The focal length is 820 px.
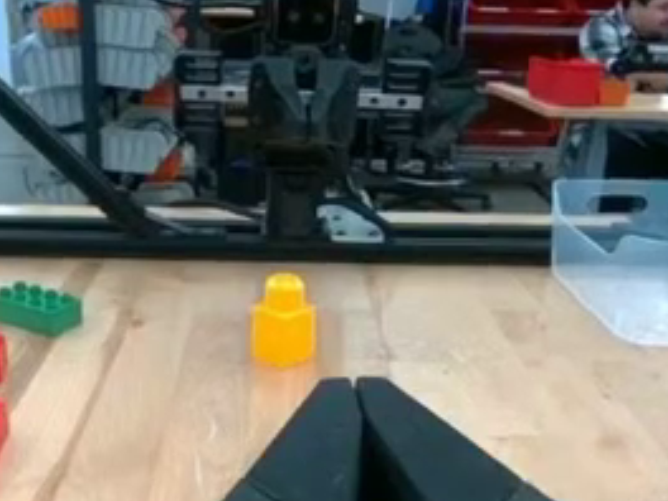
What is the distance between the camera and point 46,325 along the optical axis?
0.574 metres

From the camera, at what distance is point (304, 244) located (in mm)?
757

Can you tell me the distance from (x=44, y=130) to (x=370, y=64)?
27.4 centimetres

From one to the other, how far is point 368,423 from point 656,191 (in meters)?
0.717

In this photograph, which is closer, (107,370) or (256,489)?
(256,489)

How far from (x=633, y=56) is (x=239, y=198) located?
78.73 inches

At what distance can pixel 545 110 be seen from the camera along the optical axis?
2.277 metres

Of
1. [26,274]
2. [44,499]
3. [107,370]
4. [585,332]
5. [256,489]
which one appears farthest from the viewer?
[26,274]

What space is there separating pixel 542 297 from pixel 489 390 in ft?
0.646

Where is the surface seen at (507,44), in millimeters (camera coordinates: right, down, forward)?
(768, -925, 3776)

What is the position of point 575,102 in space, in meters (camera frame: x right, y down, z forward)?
(0.666, -0.411, 2.351)

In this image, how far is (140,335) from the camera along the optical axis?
1.919ft

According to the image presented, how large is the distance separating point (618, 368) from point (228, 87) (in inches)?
13.10

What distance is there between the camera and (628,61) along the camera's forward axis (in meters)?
2.498

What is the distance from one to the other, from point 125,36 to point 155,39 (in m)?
0.082

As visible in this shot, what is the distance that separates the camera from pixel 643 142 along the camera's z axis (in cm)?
272.9

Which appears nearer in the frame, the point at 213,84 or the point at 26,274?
the point at 213,84

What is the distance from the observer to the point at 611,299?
628mm

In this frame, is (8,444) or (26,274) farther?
(26,274)

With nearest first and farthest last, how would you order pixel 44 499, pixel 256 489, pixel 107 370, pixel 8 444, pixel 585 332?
1. pixel 256 489
2. pixel 44 499
3. pixel 8 444
4. pixel 107 370
5. pixel 585 332

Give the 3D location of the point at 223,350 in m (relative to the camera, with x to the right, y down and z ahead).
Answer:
(-0.078, 0.070, 0.564)

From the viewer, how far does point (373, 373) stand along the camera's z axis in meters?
0.547

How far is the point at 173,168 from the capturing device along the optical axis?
89.04 inches
